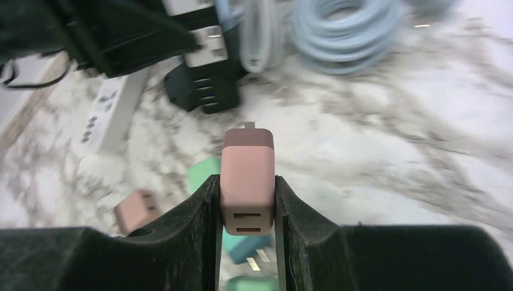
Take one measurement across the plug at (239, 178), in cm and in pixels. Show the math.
Actual size ≈ 2.5 cm
Opposite edges: (220, 178), (274, 178)
Size in the image = 274 − 220 = 54 px
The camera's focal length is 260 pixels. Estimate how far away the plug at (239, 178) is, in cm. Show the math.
Depth = focal length × actual size ÷ size in the image = 260 × 2.5 ÷ 54 = 12.0 cm
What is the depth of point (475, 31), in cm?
24.6
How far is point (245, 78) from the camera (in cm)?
33.2
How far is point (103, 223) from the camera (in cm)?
35.8
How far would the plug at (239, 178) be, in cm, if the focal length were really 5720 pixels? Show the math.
Depth = focal length × actual size ÷ size in the image = 5720 × 2.5 ÷ 54 = 264.8 cm
